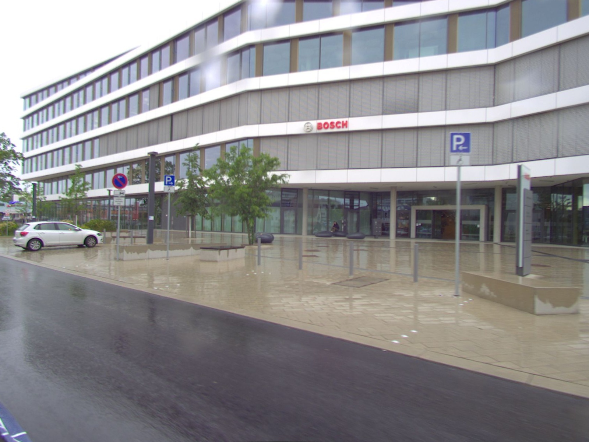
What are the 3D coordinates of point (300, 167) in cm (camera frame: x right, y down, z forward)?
(52, -451, 3219)

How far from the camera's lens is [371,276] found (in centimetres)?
1006

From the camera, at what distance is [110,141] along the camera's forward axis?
50126mm

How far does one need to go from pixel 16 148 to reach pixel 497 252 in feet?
203

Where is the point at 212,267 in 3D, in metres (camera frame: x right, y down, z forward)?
(-2.99, 1.66, 13.32)

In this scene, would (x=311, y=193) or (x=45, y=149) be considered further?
(x=45, y=149)

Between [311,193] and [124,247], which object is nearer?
[124,247]

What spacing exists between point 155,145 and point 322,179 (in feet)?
75.6

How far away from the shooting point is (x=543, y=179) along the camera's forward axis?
2595cm

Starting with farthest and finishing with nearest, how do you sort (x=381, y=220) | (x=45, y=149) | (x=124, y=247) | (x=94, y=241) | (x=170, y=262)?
(x=45, y=149)
(x=381, y=220)
(x=124, y=247)
(x=94, y=241)
(x=170, y=262)

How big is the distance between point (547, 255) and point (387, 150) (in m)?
14.9

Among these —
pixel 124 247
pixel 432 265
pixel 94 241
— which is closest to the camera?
pixel 432 265

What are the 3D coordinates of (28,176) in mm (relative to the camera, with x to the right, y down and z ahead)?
(-52560, -8605, 70520)

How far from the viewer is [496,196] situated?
30.2m

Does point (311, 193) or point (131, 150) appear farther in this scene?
point (131, 150)

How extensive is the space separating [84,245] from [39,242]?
7.39ft

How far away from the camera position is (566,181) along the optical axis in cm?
2665

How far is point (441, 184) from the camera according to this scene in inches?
1176

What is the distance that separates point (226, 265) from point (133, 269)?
3.40 m

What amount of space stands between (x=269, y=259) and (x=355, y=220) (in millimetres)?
24341

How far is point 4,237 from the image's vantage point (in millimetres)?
31405

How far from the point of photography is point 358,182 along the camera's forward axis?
3025 cm

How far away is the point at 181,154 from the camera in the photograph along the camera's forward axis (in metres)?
41.3
